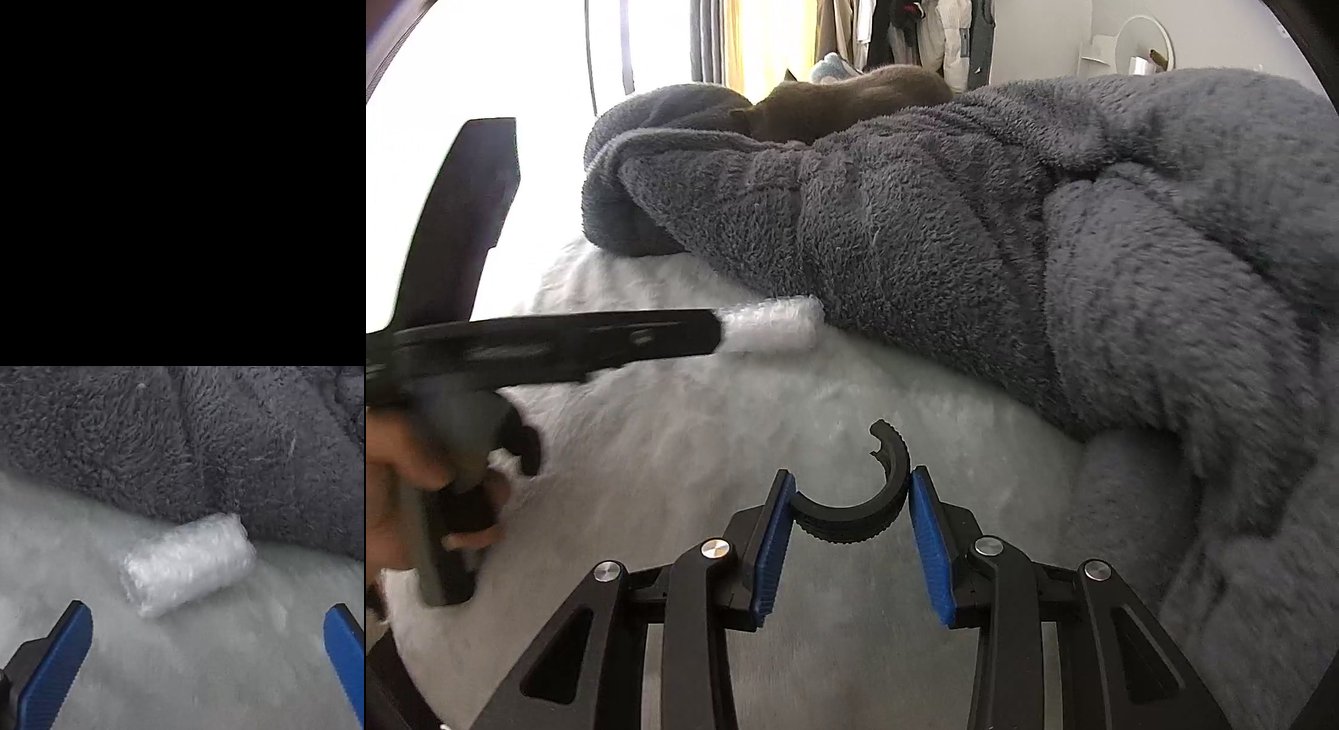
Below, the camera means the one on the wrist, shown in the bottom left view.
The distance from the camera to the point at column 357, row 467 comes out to 0.210 metres.
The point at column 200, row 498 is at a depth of 0.186 metres.
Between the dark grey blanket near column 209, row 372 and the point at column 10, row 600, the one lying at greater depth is the dark grey blanket near column 209, row 372.
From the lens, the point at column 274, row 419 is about 0.180 metres away.
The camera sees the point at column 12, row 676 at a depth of 0.079 metres.
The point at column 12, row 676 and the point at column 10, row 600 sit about 0.061 metres from each other.
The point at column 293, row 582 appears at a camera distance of 0.208 metres.
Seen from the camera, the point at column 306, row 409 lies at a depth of 0.192 metres.
